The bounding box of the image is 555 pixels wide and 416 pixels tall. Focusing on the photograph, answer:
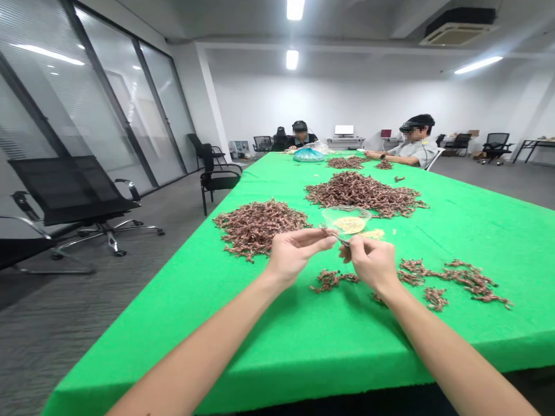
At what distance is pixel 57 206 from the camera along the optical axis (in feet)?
7.40

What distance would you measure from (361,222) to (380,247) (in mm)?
313

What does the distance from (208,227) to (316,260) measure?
14.61 inches

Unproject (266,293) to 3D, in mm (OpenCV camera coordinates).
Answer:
(-13, 156, 298)

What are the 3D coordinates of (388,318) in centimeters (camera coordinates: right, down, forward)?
(17.7, 23.6, 31.3)

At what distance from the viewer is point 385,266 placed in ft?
0.97

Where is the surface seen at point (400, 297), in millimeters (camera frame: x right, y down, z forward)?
(171, 166, 271)

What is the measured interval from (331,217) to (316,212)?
0.305 ft

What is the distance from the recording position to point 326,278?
402mm

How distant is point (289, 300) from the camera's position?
371 millimetres

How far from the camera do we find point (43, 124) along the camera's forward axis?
2.31 m

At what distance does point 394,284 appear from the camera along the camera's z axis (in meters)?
0.28

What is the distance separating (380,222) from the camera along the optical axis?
2.096 feet

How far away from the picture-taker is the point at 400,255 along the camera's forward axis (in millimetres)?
458

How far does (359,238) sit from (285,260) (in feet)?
0.42

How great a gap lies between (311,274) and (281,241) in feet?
0.47

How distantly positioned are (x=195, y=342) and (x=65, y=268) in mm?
2300

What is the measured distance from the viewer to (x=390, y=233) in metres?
0.57
